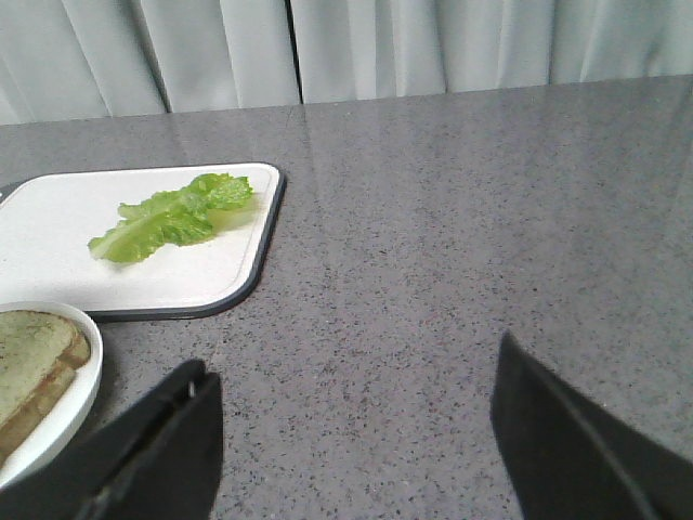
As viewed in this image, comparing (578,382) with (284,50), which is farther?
(284,50)

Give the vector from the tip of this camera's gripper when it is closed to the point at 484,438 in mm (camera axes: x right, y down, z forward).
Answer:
(78, 77, 191)

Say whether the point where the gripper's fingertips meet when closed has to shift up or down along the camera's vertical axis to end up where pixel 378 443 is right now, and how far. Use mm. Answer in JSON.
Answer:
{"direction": "down", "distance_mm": 82}

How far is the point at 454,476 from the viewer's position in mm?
291

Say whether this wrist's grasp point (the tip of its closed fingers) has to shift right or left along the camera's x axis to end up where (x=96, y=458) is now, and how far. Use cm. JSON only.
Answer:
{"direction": "left", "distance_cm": 3.8}

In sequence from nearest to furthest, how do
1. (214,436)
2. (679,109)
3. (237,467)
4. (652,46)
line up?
1. (214,436)
2. (237,467)
3. (679,109)
4. (652,46)

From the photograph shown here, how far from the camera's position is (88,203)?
56.3cm

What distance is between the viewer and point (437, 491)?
285mm

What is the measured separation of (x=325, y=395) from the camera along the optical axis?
34.2 centimetres

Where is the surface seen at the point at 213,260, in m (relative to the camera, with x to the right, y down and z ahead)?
(-0.112, 0.011, 0.460)

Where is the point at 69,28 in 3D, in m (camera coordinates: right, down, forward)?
(-0.357, -0.286, 0.703)

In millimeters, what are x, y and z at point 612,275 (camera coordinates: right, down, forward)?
(204, 21, 406)

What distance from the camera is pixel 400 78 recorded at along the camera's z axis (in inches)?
28.65

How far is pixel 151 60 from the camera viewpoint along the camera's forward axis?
74.3 cm

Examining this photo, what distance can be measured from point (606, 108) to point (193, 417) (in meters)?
0.672

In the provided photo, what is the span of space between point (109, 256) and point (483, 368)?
317mm

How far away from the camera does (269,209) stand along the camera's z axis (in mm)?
517

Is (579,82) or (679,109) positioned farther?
(579,82)

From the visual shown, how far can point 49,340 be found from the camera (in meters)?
0.361

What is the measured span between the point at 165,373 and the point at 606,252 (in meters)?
0.348

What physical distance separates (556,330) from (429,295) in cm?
9.2

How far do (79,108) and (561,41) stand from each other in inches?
26.27

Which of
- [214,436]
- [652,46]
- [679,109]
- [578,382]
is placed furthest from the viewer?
[652,46]

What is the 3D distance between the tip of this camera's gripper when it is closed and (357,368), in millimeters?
245

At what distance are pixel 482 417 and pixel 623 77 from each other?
0.585m

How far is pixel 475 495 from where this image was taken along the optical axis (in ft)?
0.924

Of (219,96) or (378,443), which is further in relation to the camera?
(219,96)
